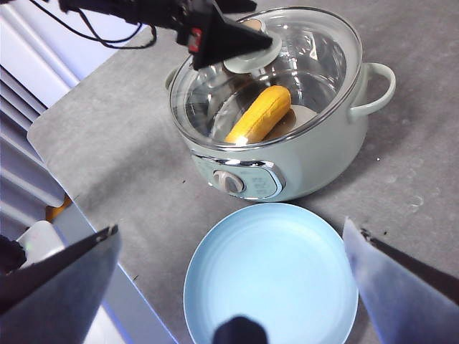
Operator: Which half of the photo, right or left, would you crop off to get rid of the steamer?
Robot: right
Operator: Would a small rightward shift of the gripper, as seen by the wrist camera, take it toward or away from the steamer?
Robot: toward
